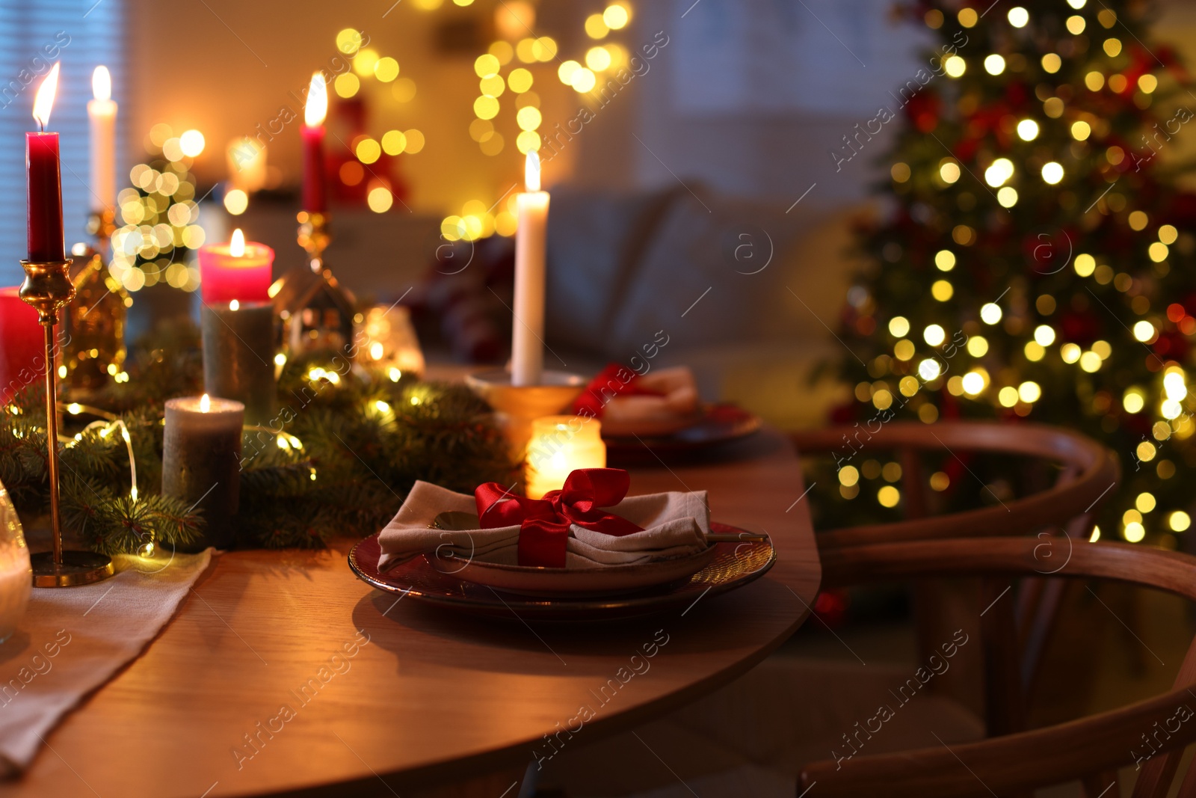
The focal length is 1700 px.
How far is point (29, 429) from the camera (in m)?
1.221
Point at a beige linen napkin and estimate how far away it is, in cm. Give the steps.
Pixel: (581, 547)
Edges: (378, 535), (709, 530)
Span in the image = √((709 - 378)² + (535 - 530)²) = 331 px
Real span ≈ 21.4 cm
Depth = focal length × real span / span in the image = 1700 × 21.4 / 331 = 109.9 cm
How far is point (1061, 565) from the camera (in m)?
1.296
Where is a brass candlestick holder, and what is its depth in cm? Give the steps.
Pixel: (47, 307)
Edges: (45, 261), (69, 586)
Span in the image = √((69 - 45)² + (586 - 261)²) = 326 px
Real span ≈ 21.8 cm
Depth = focal length × real span / span in the image = 1700 × 21.8 / 326 = 113.7 cm
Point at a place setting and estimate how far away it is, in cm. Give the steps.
Pixel: (561, 550)
Edges: (353, 550), (773, 550)
Span in the image = 773 - 353 = 420 px
Real span ≈ 27.3 cm
Depth = focal length × real span / span in the image = 1700 × 27.3 / 420 = 110.5 cm
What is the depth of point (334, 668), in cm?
101.9
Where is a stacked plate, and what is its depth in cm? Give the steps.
Pixel: (572, 584)
Edges: (364, 580), (769, 566)
Span in the image = √((769 - 364)² + (580 - 566)²) = 405 px
Real span ≈ 26.0 cm
Depth = focal length × real span / span in the image = 1700 × 26.0 / 405 = 109.1 cm
